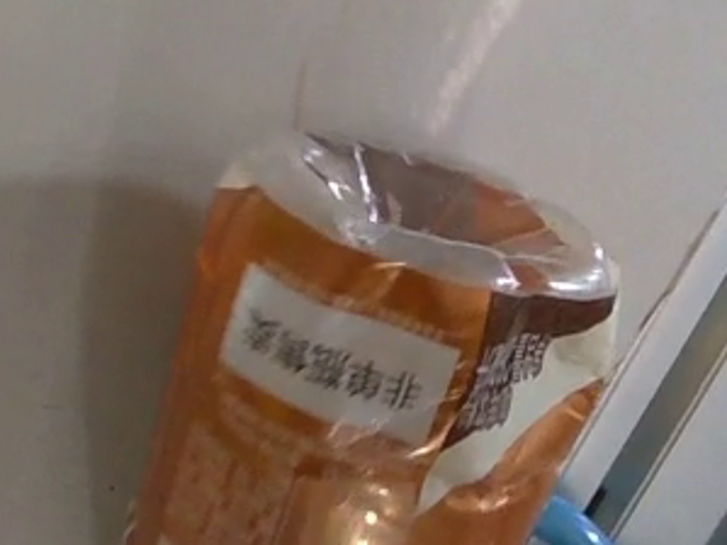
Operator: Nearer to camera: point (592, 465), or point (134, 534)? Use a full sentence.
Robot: Of point (592, 465) and point (134, 534), the shallower in depth is point (134, 534).
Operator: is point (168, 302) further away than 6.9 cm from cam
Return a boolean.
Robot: True
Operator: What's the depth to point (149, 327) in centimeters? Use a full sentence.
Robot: Measured from the camera, point (149, 327) is 17.2 cm away.
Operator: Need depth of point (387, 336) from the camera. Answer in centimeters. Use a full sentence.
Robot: The image puts point (387, 336) at a depth of 11.8 cm.
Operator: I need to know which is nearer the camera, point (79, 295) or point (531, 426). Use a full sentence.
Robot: The nearer to the camera, of point (79, 295) and point (531, 426), is point (531, 426).
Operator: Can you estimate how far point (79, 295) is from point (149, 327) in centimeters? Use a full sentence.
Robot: The actual distance between point (149, 327) and point (79, 295) is close to 1.4 cm.
